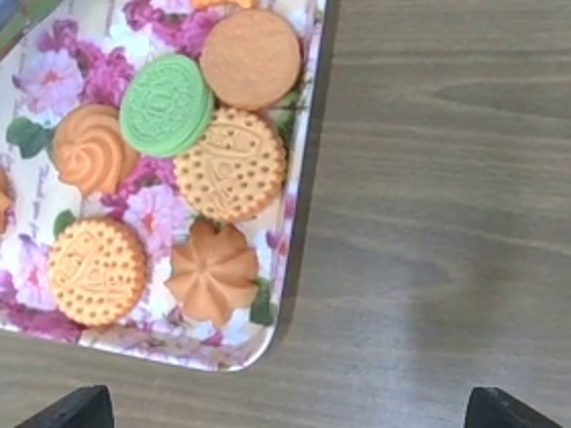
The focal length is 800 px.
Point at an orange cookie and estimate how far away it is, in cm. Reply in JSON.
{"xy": [98, 257], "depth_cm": 35.1}
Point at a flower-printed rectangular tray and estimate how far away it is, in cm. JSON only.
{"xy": [80, 58], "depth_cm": 36.1}
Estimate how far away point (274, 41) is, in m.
0.322
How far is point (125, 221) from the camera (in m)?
0.358
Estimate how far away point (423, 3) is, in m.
0.316
